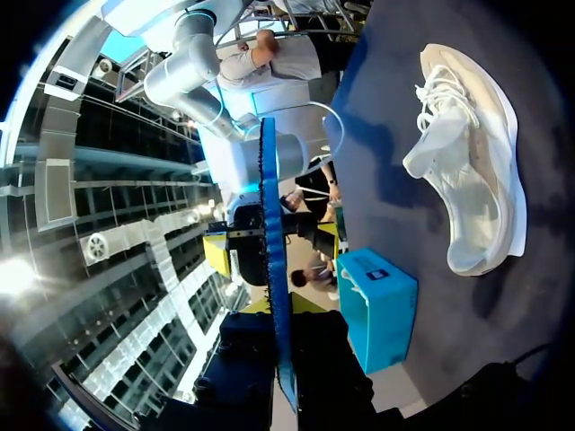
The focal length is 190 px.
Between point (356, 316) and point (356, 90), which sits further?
point (356, 316)

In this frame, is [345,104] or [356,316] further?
[356,316]

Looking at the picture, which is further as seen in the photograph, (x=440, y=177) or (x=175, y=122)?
(x=175, y=122)

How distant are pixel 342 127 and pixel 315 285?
75.11 inches

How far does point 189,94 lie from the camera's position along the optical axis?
1.151 ft

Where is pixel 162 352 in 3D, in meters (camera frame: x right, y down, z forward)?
(-3.131, 3.364, 3.166)

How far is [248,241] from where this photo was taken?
8.76 inches

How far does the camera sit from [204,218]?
6.65 meters

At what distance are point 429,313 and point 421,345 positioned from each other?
109 mm

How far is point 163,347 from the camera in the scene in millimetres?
3293

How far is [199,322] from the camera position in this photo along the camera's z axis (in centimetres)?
486.5

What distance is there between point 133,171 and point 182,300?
384.6 centimetres

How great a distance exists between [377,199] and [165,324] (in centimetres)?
532.8

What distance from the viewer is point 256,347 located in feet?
0.22

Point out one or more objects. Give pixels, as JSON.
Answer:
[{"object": "white shoe", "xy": [467, 180]}, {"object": "insole", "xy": [272, 296]}]

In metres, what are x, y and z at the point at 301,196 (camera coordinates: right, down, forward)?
(0.155, -0.233, 1.849)

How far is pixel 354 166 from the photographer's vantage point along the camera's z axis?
68.7 cm

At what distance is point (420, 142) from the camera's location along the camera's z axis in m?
0.12
